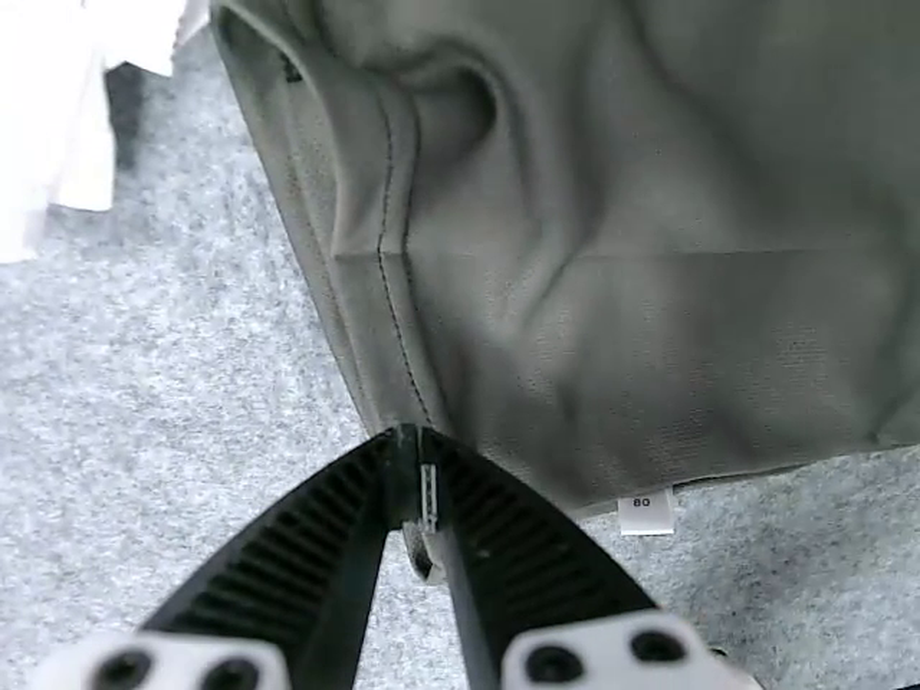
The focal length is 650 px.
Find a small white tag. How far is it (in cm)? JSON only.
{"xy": [646, 511], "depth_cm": 19.7}
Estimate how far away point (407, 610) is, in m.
0.240
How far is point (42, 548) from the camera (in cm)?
21.6
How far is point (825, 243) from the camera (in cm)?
16.6
